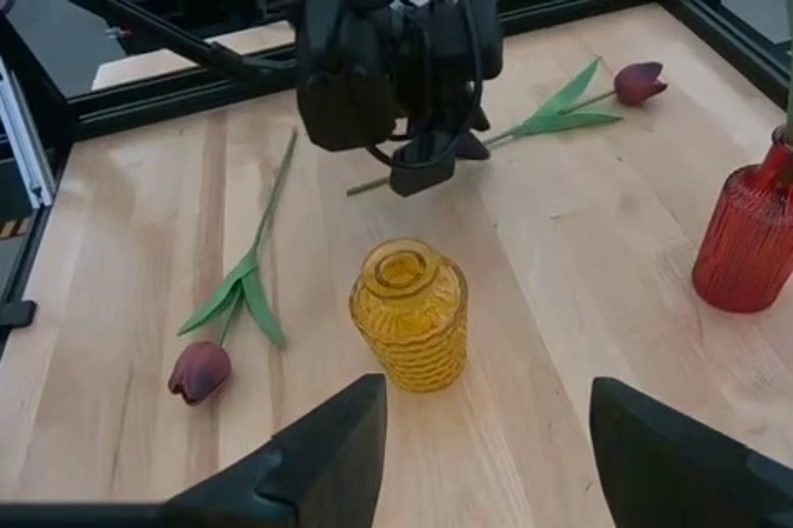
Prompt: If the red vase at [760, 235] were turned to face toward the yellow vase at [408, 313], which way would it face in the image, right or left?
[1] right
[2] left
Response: [2] left

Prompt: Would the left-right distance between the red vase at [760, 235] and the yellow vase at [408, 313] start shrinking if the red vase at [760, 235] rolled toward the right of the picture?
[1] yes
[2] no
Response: [2] no

